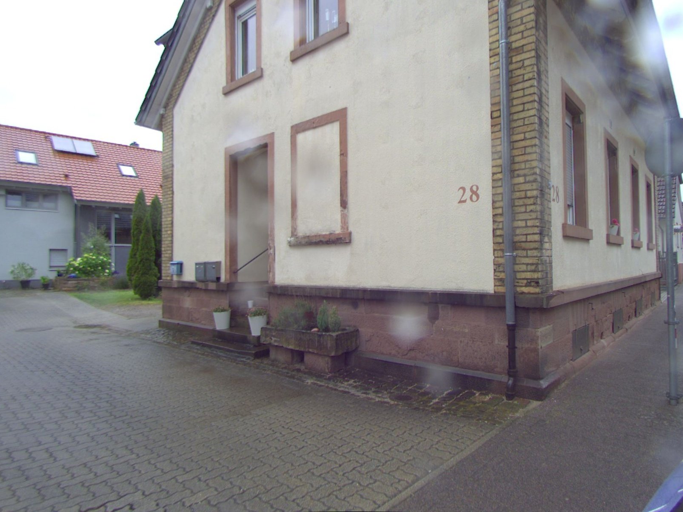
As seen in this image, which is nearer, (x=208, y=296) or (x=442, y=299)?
(x=442, y=299)

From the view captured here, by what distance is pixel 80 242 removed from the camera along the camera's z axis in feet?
82.8

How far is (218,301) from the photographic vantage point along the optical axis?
909 centimetres

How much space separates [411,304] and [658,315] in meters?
8.31

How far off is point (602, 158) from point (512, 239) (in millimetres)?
4098

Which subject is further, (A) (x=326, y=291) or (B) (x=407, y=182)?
(A) (x=326, y=291)

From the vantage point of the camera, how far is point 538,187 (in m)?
4.60

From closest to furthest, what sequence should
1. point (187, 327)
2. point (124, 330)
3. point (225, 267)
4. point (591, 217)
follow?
point (591, 217)
point (225, 267)
point (187, 327)
point (124, 330)

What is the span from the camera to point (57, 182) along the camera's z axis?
2511cm

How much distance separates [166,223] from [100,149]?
2435 cm

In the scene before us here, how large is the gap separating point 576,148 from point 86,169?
95.9 feet

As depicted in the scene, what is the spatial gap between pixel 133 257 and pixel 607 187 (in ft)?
55.0

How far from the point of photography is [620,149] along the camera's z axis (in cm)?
844

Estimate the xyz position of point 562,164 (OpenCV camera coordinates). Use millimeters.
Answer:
(2857, -1137, 5365)

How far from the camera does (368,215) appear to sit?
20.8ft

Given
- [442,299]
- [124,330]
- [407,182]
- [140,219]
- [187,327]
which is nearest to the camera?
[442,299]

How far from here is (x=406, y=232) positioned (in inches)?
231

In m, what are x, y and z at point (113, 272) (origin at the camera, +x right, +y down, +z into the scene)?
(-12.59, 0.85, 23.93)

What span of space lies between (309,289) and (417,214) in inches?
90.0

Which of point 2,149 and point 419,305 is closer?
point 419,305

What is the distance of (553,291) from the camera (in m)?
4.81

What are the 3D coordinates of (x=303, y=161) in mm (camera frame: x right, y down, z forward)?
(-644, -1579, 7324)

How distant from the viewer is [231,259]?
8.84 m
